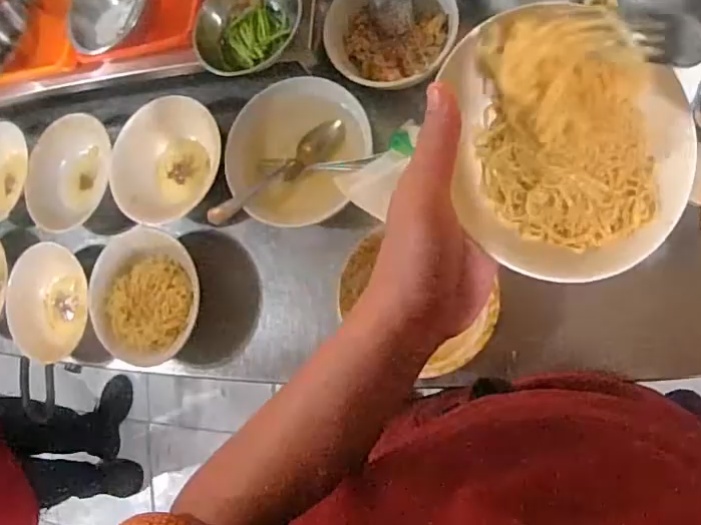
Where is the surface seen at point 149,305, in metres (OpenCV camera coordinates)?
(-0.237, 0.053, 0.700)

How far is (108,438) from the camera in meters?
1.655

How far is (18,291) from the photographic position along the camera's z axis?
0.764m

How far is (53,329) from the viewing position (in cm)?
76.8

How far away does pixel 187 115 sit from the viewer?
747 mm

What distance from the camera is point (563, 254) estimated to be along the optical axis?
326 millimetres

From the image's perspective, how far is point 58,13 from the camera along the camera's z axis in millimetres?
707

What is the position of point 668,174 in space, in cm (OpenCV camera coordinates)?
(18.3, -4.9, 32.2)

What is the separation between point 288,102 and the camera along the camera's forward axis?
2.414 feet

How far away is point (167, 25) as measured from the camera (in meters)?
0.686

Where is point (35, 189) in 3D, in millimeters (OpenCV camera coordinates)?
(-447, -90, 786)

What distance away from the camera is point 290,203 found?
0.700 m
